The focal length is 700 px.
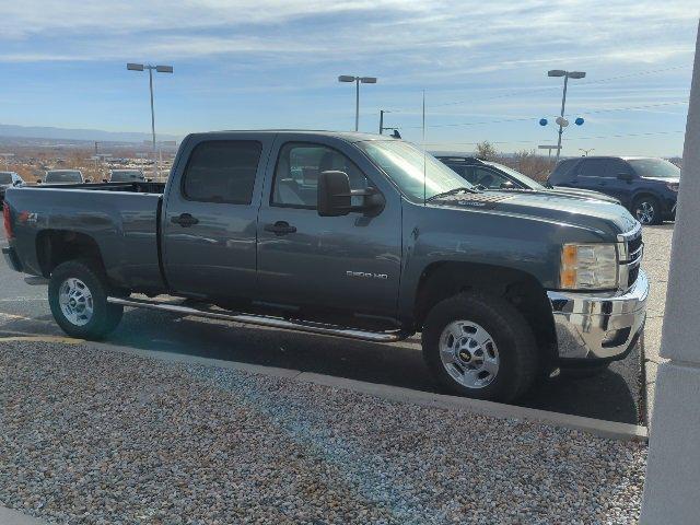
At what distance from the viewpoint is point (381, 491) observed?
11.4 feet

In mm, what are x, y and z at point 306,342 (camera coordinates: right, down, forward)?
(-438, 814, 7047)

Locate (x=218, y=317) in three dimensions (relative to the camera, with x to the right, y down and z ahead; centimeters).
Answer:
(-115, 48, 608)

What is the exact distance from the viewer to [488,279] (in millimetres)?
5039

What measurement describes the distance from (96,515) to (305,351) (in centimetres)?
352

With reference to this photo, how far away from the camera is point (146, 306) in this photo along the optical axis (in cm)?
654

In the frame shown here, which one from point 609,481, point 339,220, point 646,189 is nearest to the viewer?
point 609,481

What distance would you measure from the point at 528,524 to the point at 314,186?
330cm

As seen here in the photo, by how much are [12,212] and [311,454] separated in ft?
15.5

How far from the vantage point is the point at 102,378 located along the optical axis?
5.25 meters

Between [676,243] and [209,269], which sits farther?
[209,269]

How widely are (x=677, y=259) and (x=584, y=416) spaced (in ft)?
8.97

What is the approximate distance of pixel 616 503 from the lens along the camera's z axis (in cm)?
338

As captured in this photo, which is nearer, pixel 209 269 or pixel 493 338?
pixel 493 338

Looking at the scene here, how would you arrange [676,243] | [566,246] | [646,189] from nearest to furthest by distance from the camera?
1. [676,243]
2. [566,246]
3. [646,189]

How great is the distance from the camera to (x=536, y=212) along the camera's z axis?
4.82 metres

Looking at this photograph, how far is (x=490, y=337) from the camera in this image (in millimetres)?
4852

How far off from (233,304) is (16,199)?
263cm

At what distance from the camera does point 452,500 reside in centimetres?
340

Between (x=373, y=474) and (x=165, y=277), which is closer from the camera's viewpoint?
(x=373, y=474)

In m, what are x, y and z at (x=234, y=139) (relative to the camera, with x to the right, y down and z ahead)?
(-1.01, -1.08, 6.11)

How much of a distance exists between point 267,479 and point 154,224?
329 centimetres

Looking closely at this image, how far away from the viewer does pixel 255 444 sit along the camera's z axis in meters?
4.01
